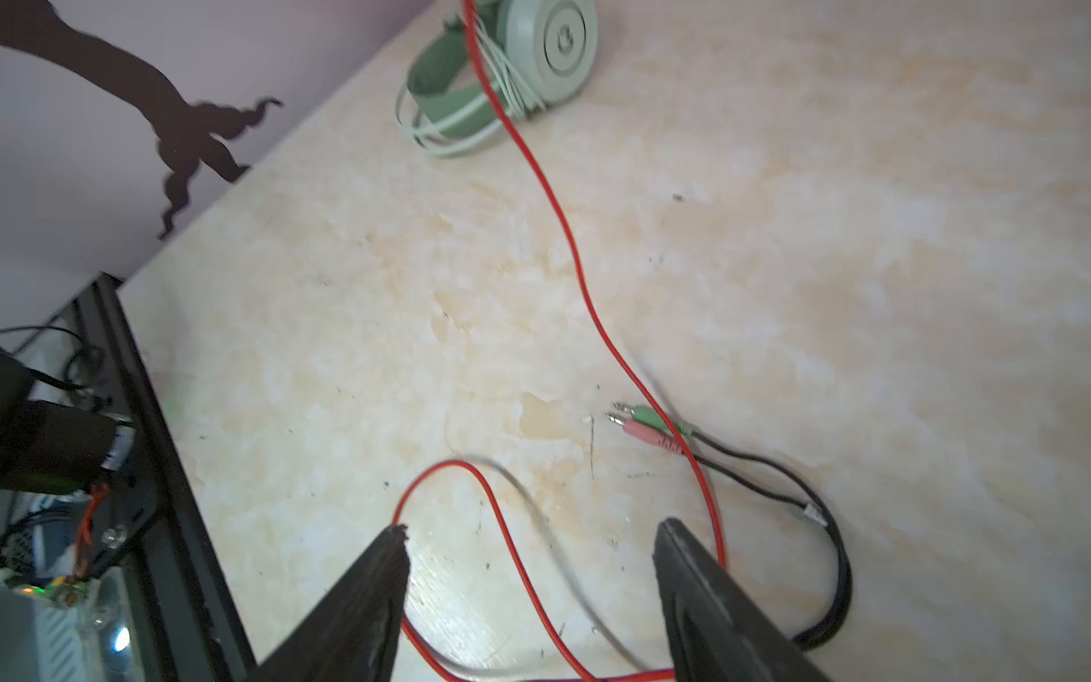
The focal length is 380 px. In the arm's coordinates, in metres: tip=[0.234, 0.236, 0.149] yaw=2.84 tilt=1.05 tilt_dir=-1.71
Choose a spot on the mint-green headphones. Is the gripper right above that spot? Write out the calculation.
Mint-green headphones: at (536, 36)
Going straight down, the gripper lands at: (597, 561)
Offset right in the image ≈ -0.004 m
Offset up in the image ≈ 0.366 m
Image right, in the arm's axes = (cos(yaw), sin(yaw)) = (cos(2.84), sin(2.84)) = (-0.955, 0.297)
Image up, in the arm's axes = (-sin(yaw), cos(yaw)) = (-0.297, -0.955)
Move = offset right × image right + offset up × image up = -0.004 × (-0.955, 0.297) + 0.366 × (-0.297, -0.955) = (-0.105, -0.351) m
New position = tip + move = (0.234, 0.236) + (-0.105, -0.351) = (0.129, -0.115) m
Distance to move = √((-0.105)² + (-0.351)²) = 0.366 m
Lined up (within 0.02 m)? 0.366 ≥ 0.02, so no
